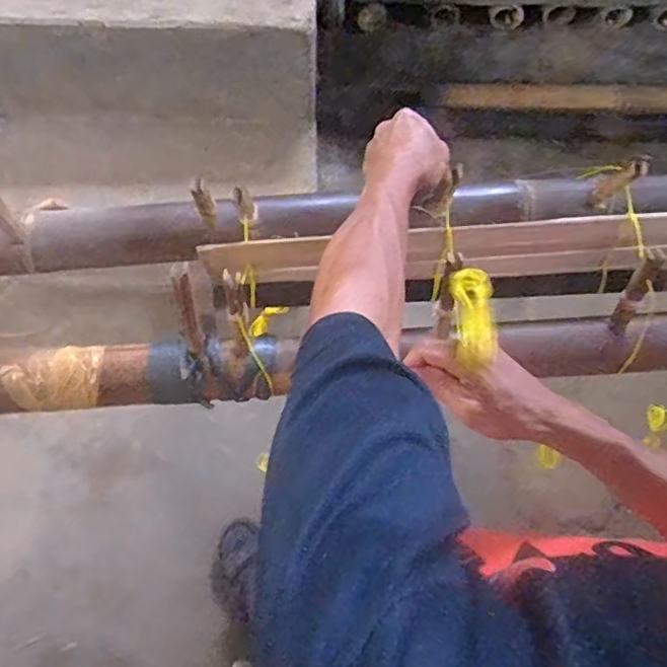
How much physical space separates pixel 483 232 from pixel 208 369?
0.25 m

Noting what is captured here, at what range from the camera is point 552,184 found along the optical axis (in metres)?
0.58

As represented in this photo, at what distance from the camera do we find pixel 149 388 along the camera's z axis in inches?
19.74

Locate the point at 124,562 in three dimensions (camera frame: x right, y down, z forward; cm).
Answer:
(-41.3, 45.1, 124.5)

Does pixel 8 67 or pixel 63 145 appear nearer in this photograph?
pixel 8 67

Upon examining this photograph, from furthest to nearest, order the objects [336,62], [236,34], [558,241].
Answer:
[336,62] → [236,34] → [558,241]

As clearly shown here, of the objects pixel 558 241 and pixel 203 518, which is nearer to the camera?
pixel 558 241

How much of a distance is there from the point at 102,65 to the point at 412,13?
71.3 cm

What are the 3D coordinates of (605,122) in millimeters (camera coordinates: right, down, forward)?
(746, -579, 1728)

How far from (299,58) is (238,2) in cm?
14.6

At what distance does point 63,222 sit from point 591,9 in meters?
1.46

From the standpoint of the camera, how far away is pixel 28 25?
3.602 feet

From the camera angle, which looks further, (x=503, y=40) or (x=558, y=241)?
(x=503, y=40)

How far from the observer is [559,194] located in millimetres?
568

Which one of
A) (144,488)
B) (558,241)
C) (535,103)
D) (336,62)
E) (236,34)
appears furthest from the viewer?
(535,103)

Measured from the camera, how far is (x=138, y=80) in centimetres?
121.2

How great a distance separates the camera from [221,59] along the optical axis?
119.5 centimetres

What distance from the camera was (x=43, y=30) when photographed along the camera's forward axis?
3.661 feet

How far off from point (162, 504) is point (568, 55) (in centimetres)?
146.6

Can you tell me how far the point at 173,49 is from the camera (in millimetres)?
1167

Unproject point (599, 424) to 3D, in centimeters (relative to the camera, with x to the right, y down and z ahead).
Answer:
(17.9, 6.1, 42.4)

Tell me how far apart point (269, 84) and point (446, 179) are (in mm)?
863

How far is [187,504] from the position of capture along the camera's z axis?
4.235 ft
